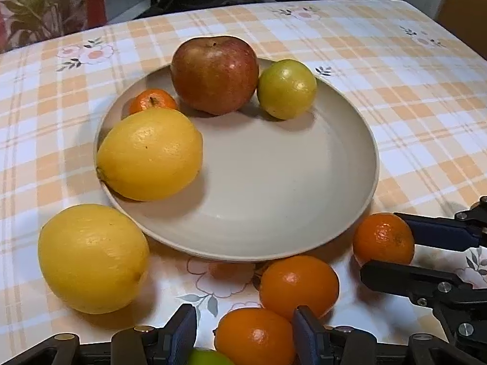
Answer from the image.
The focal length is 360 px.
Query: The arm must reach the smooth orange located at <254, 343>, starting from the lemon; which direction across the image is that, left or right?
Result: Right
Query: From the camera's angle, does the smooth orange located at <254, 343> head right if it's pushed away from the lemon?
Result: Yes
Query: To get the smooth orange located at <254, 343> sharp after focusing on the red apple, would the focus have to move farther out?
Result: No
